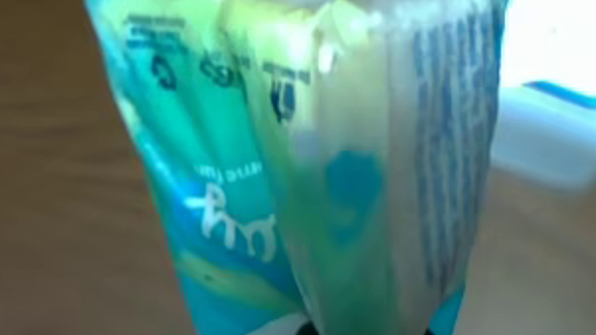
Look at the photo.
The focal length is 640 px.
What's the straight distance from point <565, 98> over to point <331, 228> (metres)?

From point <565, 98> to point <331, 228> it is 0.252 meters.

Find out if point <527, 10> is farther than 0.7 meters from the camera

No

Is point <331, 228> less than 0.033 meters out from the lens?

No

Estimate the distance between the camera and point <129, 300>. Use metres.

Point <129, 300> is at a depth of 0.348 meters.

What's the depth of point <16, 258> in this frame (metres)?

The scene depth at point <16, 258> is 0.360 meters.

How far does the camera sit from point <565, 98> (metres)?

Point <565, 98> appears at a camera distance of 0.292 meters.

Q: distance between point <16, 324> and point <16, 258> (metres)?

A straight line from point <16, 324> to point <16, 258> would be 0.033 meters long.

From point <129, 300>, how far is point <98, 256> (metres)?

The 3D distance between point <129, 300> and point <98, 256> comes to 0.030 meters.

